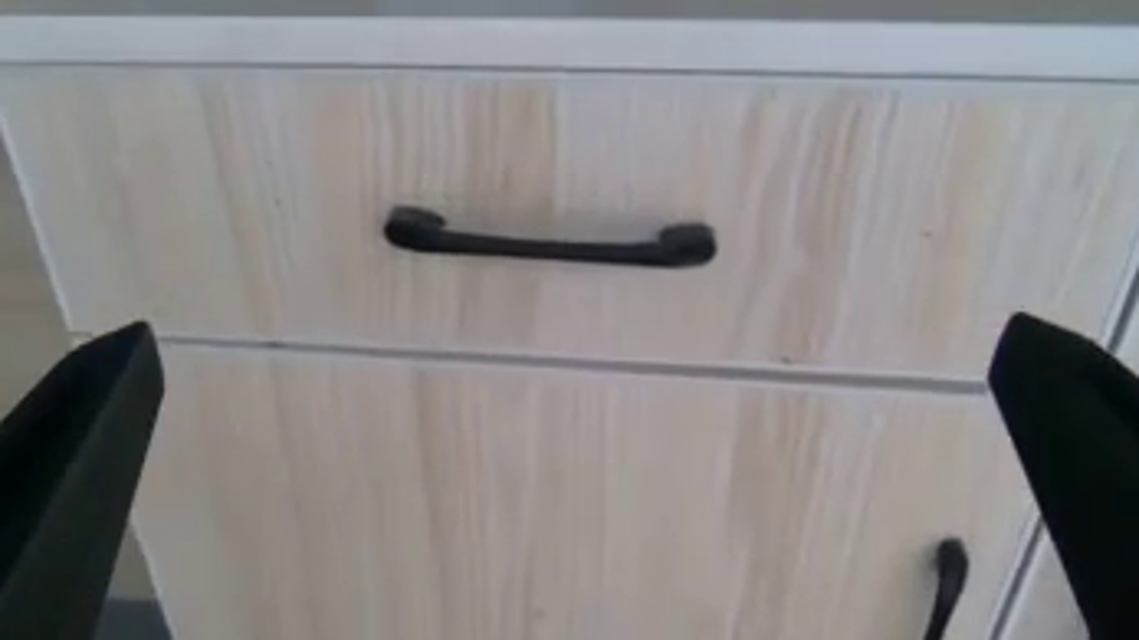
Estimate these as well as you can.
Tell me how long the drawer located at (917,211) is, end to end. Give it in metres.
0.441
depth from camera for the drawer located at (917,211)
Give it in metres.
0.416
